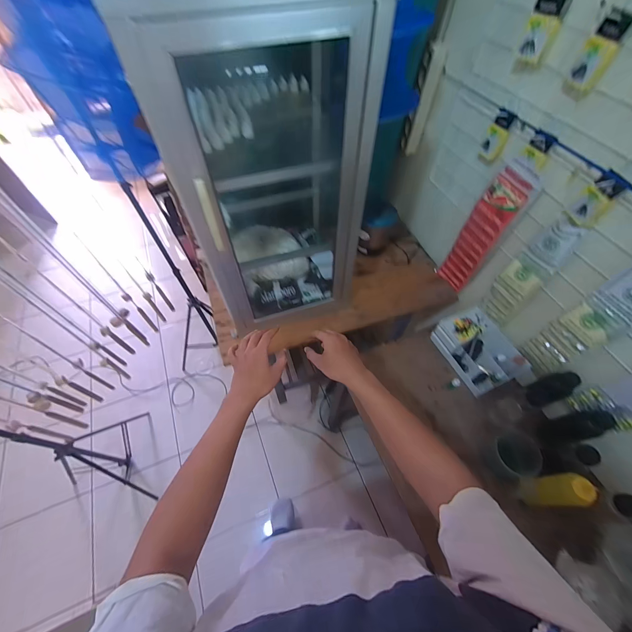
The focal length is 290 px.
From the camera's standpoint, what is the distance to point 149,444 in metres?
1.42

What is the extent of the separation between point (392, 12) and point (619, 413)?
0.87 m

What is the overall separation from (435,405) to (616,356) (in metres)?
0.40

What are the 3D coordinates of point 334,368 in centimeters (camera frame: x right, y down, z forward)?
(3.4, 9.8, 53.8)

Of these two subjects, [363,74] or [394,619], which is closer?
[394,619]

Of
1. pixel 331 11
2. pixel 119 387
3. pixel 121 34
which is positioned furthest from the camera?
pixel 119 387

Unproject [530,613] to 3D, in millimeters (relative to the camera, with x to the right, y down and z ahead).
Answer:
(194, 269, 260)

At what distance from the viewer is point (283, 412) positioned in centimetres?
151.3

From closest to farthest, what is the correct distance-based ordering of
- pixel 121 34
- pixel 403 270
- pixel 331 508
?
pixel 121 34 → pixel 403 270 → pixel 331 508

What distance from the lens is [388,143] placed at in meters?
0.92

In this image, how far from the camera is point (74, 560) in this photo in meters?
1.21

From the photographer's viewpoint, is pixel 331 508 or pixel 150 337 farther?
pixel 150 337

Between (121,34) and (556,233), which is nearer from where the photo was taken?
(121,34)

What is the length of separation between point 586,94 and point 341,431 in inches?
55.44

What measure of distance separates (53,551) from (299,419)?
45.74 inches

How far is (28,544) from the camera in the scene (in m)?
1.17

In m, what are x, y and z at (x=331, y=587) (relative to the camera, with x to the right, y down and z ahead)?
(0.016, 0.296, 0.310)

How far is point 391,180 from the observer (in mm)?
1032

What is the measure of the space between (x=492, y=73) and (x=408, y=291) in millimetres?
588

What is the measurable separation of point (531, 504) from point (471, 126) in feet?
3.08

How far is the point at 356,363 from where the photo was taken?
1.705 ft

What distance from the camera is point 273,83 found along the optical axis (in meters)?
0.63

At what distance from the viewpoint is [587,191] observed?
56.0 cm
